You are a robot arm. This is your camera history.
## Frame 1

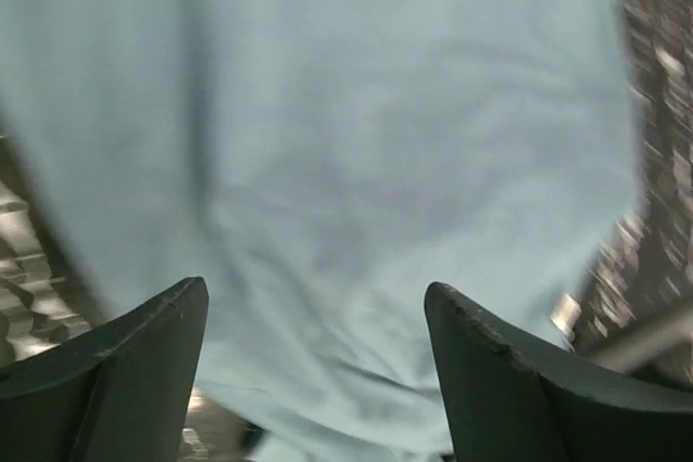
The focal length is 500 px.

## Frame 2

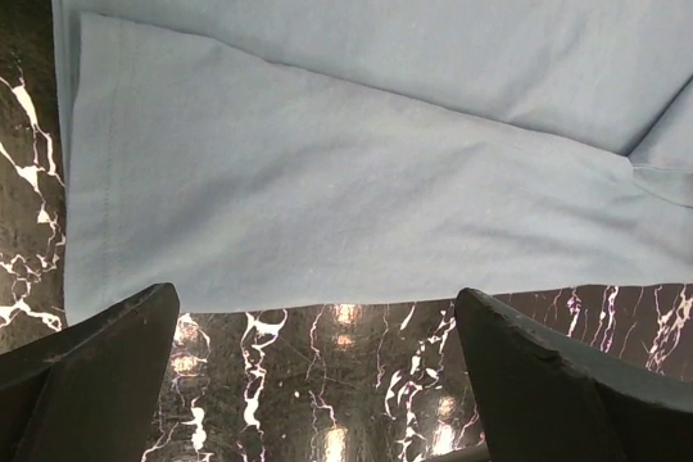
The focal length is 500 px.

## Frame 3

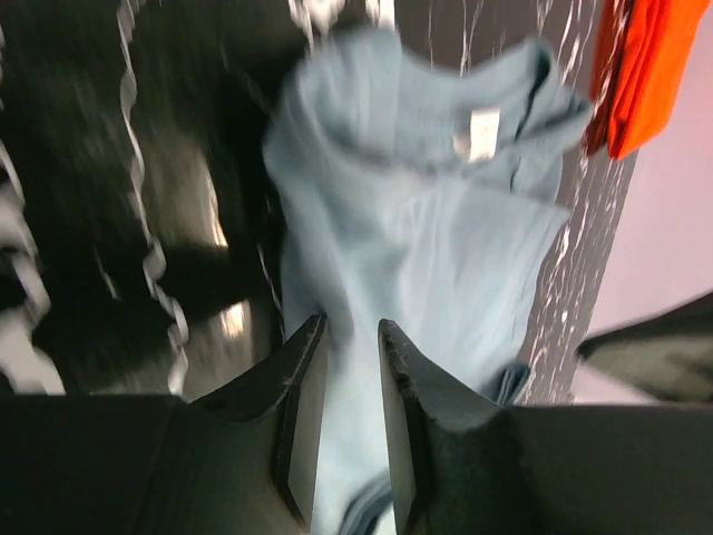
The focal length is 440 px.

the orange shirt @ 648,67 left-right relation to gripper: right
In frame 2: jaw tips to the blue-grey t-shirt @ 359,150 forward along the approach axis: 6 inches
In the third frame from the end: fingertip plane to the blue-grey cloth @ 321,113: 6 inches
